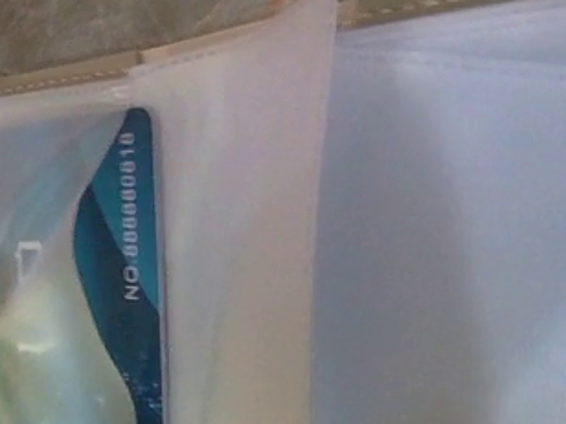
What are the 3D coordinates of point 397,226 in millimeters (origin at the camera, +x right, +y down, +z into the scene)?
(14, 2, 90)

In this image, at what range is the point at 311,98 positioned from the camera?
96 mm

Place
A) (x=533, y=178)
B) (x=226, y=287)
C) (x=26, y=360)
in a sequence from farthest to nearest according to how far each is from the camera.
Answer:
(x=26, y=360) → (x=226, y=287) → (x=533, y=178)

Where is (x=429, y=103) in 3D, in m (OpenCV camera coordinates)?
(0.018, -0.013, 0.088)

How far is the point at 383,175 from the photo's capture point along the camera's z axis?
3.58 inches

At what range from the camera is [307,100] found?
0.096 m

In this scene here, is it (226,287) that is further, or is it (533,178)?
(226,287)

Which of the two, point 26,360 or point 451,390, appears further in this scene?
point 26,360

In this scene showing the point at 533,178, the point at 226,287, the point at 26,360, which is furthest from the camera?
the point at 26,360

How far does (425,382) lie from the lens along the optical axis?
0.291 ft

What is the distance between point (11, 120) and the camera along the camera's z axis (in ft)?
0.433

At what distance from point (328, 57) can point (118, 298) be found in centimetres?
5.1

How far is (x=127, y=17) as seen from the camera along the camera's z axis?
12.7 cm

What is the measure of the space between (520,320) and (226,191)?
44 mm

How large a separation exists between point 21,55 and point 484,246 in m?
0.104

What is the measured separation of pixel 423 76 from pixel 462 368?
0.117 ft

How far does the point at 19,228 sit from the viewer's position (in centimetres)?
12.6

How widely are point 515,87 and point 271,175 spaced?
0.110ft

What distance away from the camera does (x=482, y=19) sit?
90mm

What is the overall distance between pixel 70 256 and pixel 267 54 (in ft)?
0.158

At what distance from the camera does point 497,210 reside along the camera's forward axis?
83mm

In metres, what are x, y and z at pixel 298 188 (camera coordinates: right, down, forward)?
(0.002, -0.003, 0.097)

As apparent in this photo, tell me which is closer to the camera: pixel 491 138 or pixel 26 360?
pixel 491 138
